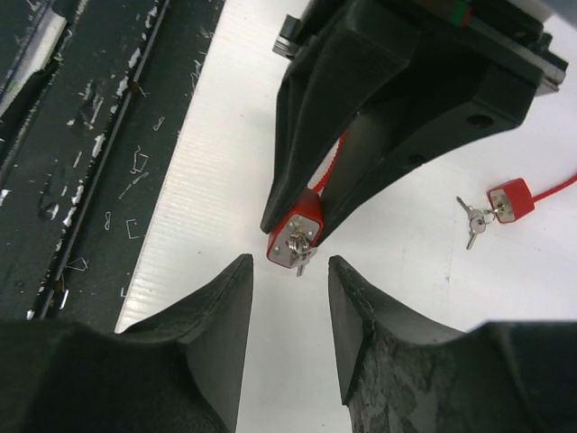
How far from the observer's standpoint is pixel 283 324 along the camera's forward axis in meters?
0.244

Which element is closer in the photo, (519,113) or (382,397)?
(382,397)

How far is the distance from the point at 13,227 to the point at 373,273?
9.41 inches

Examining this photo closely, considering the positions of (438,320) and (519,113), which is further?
(438,320)

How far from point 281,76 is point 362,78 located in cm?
19.4

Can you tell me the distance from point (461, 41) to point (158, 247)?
0.653ft

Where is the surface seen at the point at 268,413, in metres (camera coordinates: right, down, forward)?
(-0.015, 0.126, 0.229)

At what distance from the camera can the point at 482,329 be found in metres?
0.035

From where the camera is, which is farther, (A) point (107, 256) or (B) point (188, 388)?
(A) point (107, 256)

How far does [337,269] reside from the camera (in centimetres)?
12.5

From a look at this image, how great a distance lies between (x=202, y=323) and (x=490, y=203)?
1.063 ft

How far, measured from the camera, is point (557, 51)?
0.406 m

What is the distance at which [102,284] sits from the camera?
0.749 ft

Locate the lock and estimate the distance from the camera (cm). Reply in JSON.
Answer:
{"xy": [293, 234], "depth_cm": 16.8}

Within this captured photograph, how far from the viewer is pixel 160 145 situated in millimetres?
257

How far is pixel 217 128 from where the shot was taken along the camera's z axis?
0.257 metres

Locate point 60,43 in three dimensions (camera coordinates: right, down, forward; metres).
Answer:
(-0.154, -0.118, 0.233)

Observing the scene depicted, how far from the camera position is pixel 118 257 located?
234 mm
